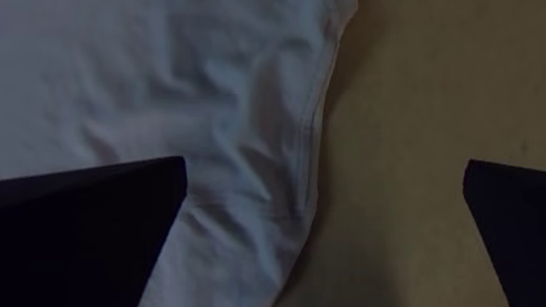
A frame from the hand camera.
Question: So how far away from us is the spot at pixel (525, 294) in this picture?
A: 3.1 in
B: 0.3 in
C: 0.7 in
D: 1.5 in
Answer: A

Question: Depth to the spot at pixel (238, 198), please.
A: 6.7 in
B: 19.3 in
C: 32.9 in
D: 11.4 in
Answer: D

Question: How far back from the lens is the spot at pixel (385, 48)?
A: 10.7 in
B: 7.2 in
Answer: A

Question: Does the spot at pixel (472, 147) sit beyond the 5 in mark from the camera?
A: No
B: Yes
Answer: B

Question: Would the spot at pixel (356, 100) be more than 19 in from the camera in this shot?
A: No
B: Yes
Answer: A

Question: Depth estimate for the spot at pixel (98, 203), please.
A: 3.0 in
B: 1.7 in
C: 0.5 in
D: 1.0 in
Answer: A

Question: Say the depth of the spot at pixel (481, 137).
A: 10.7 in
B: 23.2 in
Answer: A

